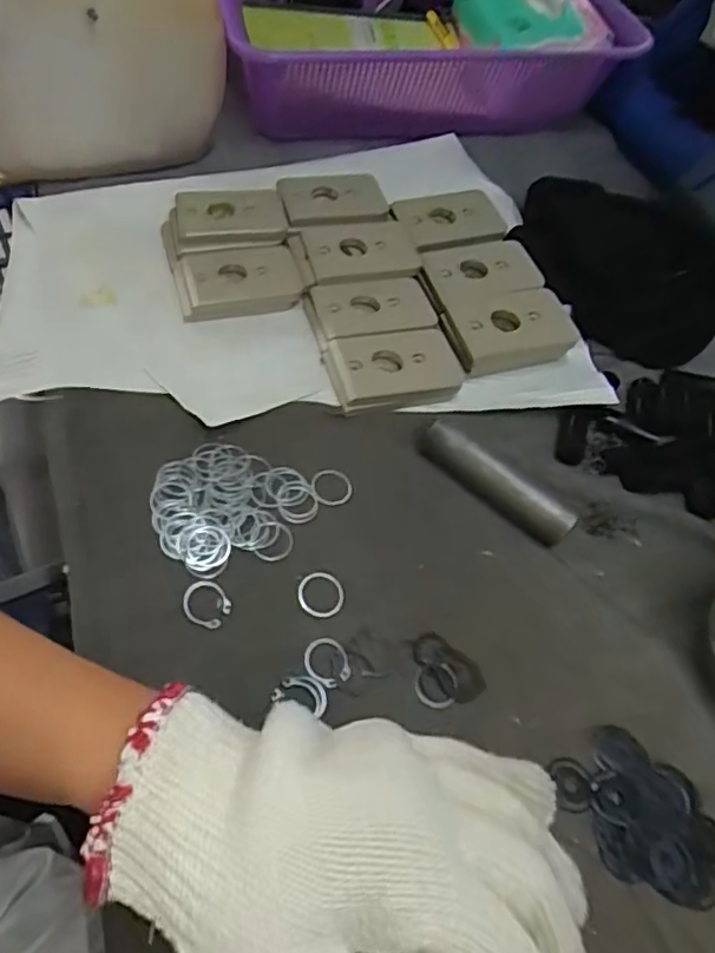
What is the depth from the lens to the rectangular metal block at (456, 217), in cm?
50.9
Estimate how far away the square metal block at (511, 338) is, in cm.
45.2
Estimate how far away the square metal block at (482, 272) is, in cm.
48.1
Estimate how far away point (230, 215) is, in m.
0.497
